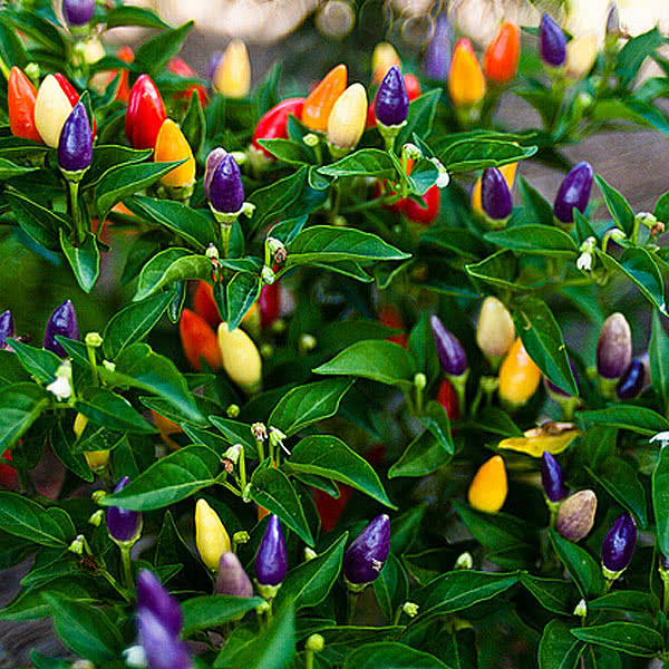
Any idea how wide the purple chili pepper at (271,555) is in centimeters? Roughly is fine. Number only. 1
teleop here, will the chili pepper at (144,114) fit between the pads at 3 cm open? Yes
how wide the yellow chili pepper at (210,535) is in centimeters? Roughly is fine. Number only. 1
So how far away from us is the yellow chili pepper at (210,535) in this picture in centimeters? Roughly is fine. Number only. 44
